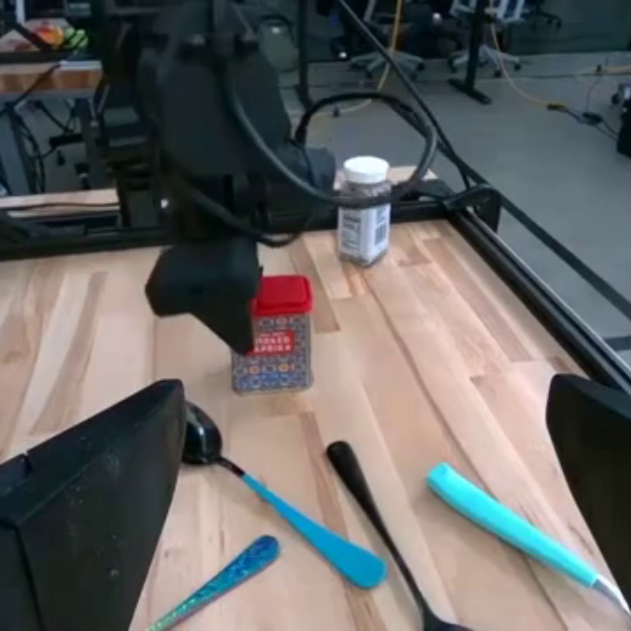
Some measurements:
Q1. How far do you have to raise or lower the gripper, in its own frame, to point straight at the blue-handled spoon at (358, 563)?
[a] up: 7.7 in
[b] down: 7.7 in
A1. [b] down: 7.7 in

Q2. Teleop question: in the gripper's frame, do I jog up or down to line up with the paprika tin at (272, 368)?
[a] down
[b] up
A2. [a] down

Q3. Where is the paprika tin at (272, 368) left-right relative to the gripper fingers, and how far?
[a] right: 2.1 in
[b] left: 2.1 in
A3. [b] left: 2.1 in

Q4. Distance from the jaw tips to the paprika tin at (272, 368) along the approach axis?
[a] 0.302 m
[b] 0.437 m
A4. [a] 0.302 m

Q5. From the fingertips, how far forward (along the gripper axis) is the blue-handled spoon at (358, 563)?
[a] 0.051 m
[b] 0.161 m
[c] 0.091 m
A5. [b] 0.161 m

